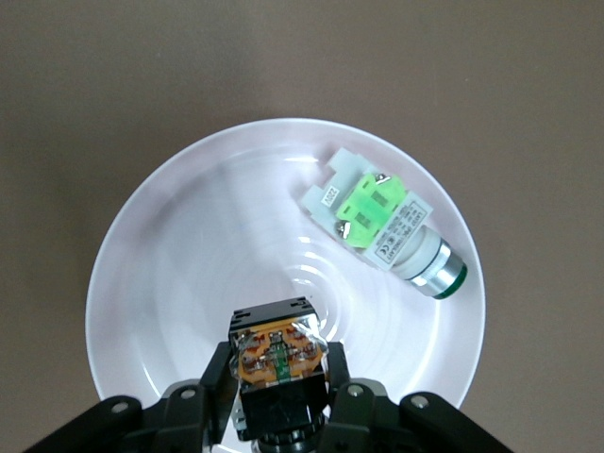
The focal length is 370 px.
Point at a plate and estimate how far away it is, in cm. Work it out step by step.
Location: (214, 238)
Endpoints: (95, 262), (478, 262)
Apparent size = 478 − 95 = 383 px
True size ≈ 17.5 cm
Depth = focal length × true size ÷ apparent size = 370 × 17.5 ÷ 383 = 16.9 cm
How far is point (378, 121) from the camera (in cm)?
18.7
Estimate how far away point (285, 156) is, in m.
0.174
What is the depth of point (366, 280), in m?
0.186
